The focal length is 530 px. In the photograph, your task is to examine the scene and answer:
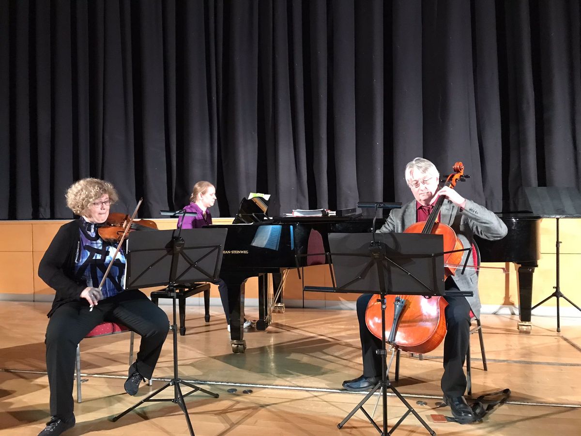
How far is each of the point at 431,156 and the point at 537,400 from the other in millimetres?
2609

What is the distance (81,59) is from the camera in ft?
18.2

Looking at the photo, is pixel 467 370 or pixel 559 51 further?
pixel 559 51

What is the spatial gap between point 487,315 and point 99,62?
14.8ft

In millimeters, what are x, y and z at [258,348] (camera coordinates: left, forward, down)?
(215, 3613, 880)

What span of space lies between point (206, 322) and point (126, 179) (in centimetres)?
192

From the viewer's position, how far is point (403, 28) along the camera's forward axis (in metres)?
4.75

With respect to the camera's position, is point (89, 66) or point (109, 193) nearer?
point (109, 193)

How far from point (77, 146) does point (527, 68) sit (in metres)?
4.46

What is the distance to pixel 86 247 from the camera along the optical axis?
2.62 m

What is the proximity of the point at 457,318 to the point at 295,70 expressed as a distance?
3.27 meters

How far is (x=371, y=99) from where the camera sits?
4.88 m

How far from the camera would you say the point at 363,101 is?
16.1 ft

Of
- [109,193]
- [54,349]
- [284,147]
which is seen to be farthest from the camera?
[284,147]

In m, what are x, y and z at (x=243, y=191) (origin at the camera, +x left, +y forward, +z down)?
(0.45, 5.14, -0.26)

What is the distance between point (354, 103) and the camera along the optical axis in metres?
4.93

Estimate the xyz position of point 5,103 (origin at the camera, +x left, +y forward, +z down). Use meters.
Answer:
(3.06, 5.74, -1.23)

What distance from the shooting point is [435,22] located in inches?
187

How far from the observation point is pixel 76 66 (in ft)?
18.5

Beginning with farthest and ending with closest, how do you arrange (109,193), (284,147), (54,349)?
(284,147) > (109,193) > (54,349)

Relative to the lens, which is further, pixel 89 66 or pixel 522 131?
pixel 89 66

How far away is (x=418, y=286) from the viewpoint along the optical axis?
2.07 m

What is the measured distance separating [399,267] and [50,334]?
1535mm
